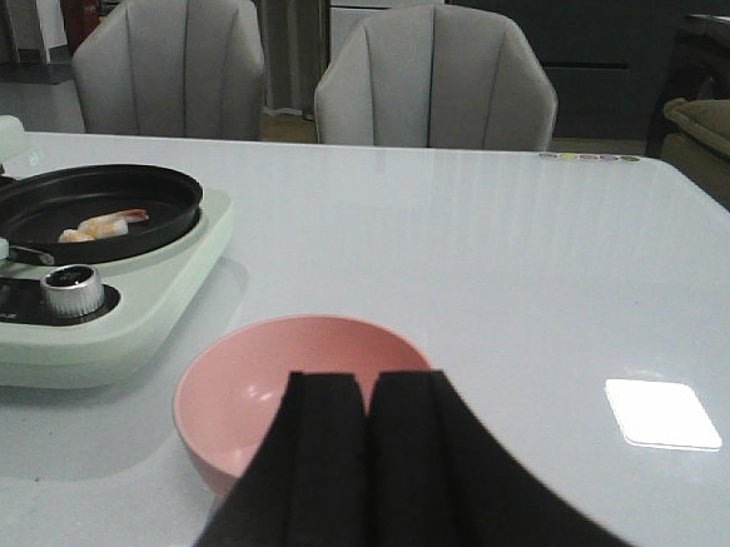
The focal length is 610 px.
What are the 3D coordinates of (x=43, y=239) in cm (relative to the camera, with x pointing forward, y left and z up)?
(46.3, 24.2, 2.6)

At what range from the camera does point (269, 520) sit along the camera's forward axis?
74 mm

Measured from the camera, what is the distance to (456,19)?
1267 millimetres

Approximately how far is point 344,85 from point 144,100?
65.1 centimetres

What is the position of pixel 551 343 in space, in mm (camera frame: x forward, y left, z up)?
(466, -139, -52)

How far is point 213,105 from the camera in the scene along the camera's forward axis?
1.571 metres

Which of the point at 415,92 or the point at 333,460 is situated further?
the point at 415,92

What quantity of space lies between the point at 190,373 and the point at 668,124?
1684 mm

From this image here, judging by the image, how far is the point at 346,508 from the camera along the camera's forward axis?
0.077 metres

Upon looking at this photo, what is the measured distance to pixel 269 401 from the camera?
0.368m

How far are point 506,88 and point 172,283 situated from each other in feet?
3.277

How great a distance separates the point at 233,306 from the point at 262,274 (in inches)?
2.23

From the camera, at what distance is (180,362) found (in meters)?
0.429

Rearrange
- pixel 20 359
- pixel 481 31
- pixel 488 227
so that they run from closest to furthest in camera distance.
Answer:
pixel 20 359 → pixel 488 227 → pixel 481 31

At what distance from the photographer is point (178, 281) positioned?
0.412 m

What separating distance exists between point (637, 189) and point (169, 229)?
1.920 ft

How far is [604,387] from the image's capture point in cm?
42.3

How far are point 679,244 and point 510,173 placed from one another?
0.246m

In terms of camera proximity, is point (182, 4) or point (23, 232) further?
point (182, 4)

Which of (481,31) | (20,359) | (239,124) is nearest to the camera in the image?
(20,359)

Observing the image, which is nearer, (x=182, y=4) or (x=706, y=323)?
(x=706, y=323)

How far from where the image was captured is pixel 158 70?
157.5 centimetres

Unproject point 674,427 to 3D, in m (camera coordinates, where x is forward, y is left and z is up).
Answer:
(0.390, -0.190, -0.095)
